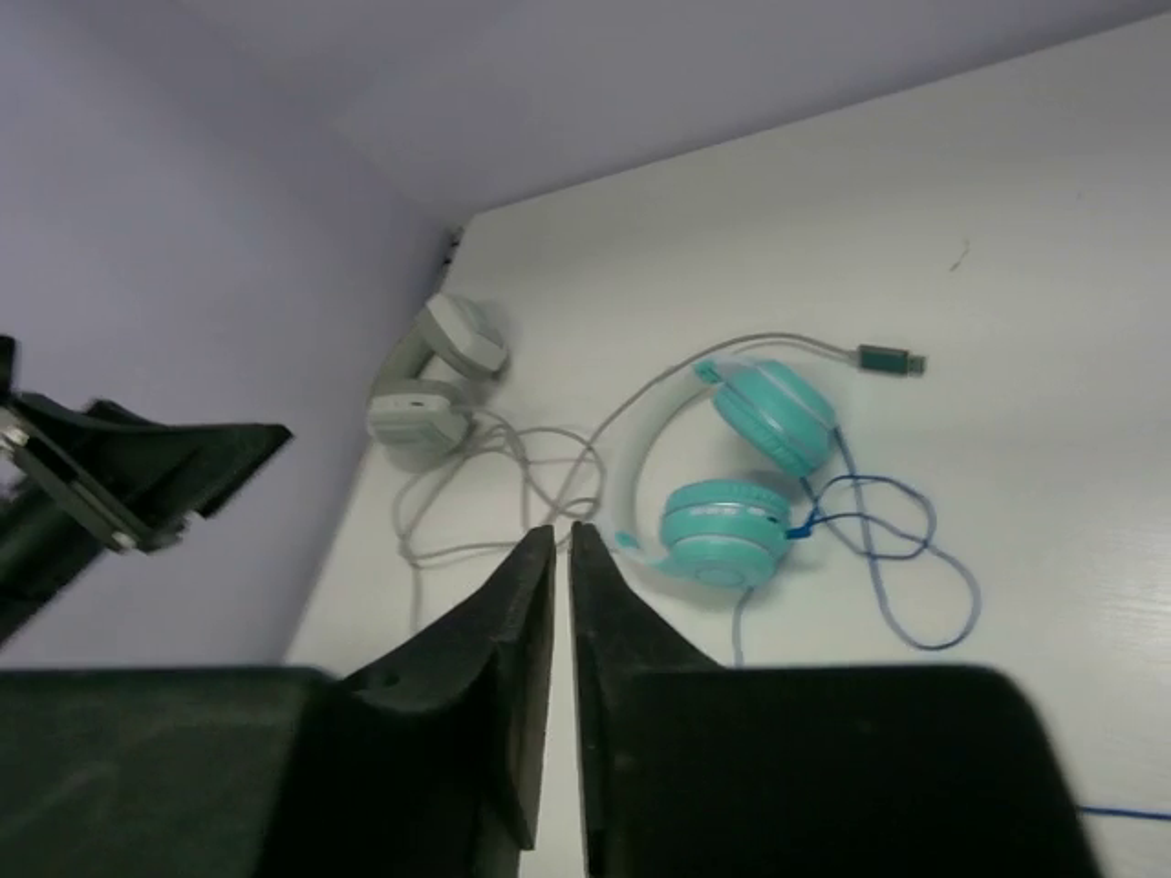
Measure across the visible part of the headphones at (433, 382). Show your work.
Real size: about 18.0 cm
Edge pixels: (395, 453), (476, 304)
Size in the image = sqrt((476 - 395)^2 + (453 - 304)^2) = 170 px
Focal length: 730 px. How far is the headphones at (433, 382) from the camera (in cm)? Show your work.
Distance = focal length * real size / size in the image = 730 * 18.0 / 170 = 77.3 cm
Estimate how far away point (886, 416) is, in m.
0.492
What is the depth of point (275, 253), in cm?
86.9
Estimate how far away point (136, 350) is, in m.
0.762
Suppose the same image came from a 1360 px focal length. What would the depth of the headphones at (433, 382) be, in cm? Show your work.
Distance = focal length * real size / size in the image = 1360 * 18.0 / 170 = 144.0 cm
